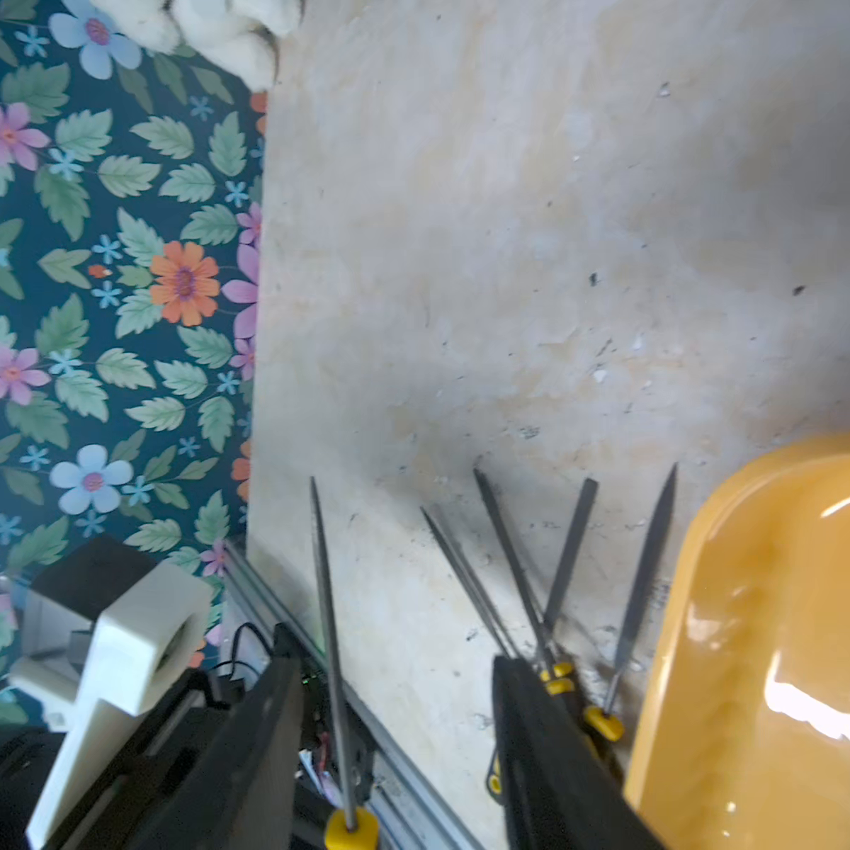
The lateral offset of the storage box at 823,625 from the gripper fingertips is 16 cm right.
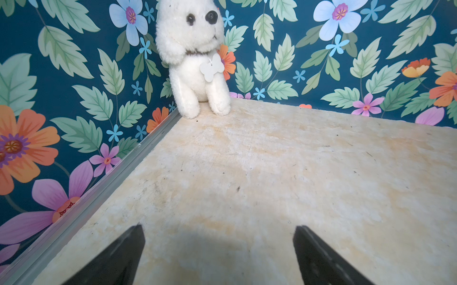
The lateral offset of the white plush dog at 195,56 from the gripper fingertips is 5 cm left.
